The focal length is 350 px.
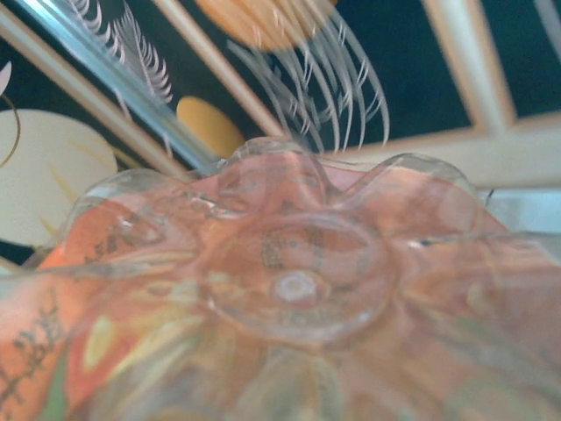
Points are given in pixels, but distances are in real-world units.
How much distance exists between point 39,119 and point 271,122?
42.9cm

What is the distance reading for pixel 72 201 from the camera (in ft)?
2.20

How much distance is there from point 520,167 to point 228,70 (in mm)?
451

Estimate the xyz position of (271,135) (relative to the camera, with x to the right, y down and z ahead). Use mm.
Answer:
(-17, -150, 660)

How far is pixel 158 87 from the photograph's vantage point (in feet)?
2.30

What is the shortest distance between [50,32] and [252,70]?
1.359 feet

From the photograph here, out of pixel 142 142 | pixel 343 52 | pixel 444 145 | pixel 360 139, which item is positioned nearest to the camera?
pixel 343 52

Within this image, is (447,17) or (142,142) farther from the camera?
(142,142)

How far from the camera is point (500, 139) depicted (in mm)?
432

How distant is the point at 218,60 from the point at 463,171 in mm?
415

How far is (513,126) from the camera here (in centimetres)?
41.0

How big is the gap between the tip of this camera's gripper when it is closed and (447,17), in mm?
385

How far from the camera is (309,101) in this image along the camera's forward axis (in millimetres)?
537

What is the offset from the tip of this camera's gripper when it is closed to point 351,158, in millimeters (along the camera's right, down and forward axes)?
(121, -132, 511)

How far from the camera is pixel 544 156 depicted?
0.42 metres

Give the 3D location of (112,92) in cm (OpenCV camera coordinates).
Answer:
(-34.8, -25.2, 71.3)

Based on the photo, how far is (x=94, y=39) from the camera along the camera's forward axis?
65.9cm

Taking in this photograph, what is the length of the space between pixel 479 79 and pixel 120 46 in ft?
2.00

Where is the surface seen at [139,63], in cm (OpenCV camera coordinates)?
(-27.1, -29.1, 66.4)

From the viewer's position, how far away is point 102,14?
59.4 cm

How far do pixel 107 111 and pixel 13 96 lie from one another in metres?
0.15

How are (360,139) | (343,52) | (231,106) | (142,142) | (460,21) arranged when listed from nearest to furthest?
(460,21) → (343,52) → (360,139) → (231,106) → (142,142)

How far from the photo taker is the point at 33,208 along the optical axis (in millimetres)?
630

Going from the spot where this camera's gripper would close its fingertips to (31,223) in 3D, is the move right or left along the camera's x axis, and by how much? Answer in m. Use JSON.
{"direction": "left", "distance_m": 0.458}

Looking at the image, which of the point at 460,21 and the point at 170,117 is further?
the point at 170,117

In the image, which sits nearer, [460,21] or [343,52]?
[460,21]
